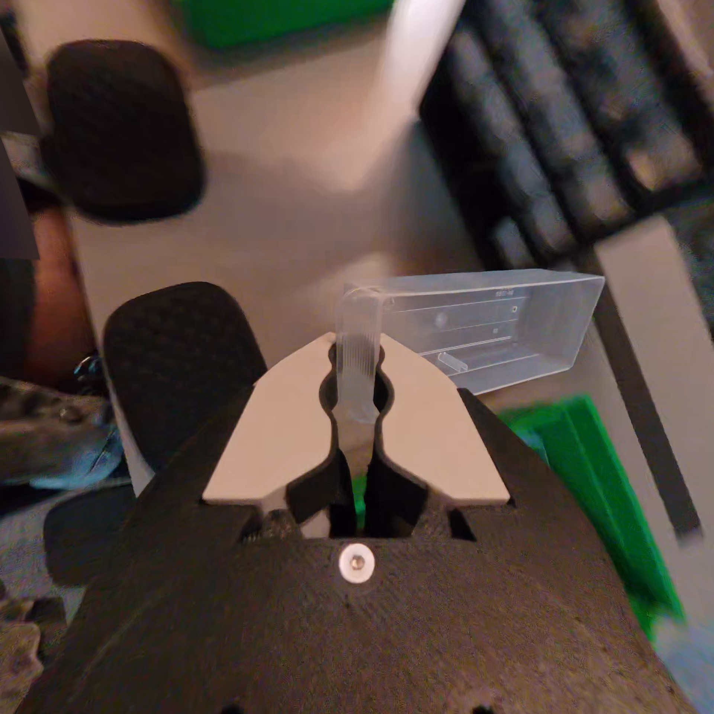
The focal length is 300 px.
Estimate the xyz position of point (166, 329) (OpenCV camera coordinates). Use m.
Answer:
(-0.178, -0.026, 0.280)

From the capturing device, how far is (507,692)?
0.124ft

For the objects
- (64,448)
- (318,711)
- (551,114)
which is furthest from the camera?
(64,448)

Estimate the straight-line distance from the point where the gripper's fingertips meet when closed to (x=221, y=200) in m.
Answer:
0.28

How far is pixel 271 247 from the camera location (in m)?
0.33

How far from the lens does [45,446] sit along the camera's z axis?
26.3 centimetres

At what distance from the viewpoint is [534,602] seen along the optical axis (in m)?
0.05

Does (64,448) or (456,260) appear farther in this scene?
(456,260)

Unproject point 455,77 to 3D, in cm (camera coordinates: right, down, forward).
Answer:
(10.4, -29.6, 31.7)

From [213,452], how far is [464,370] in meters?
0.14

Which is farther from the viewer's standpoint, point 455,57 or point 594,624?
point 455,57

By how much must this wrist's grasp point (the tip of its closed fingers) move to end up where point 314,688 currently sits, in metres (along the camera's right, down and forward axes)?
(-0.005, 0.050, -0.107)

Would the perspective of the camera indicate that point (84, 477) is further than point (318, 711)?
Yes

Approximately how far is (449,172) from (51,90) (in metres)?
0.41

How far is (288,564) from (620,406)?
0.50 meters

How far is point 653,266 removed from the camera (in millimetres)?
438

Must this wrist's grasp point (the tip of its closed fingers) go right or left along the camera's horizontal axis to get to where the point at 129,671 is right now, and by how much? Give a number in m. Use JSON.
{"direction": "left", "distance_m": 0.029}

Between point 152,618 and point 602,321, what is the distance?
52.3 centimetres

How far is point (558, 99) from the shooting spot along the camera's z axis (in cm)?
24.0

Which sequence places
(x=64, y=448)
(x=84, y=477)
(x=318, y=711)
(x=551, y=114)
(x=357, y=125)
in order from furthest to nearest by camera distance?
(x=357, y=125), (x=84, y=477), (x=64, y=448), (x=551, y=114), (x=318, y=711)

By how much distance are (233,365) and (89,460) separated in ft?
0.57

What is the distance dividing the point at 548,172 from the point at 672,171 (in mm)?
96

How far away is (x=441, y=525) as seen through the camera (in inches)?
2.32

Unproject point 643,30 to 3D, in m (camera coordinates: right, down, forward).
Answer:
(0.176, -0.201, 0.184)

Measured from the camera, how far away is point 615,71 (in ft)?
0.67

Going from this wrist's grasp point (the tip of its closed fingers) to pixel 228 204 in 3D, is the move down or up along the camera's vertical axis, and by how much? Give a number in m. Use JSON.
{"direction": "up", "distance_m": 0.156}

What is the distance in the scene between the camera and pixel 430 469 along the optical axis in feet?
0.23
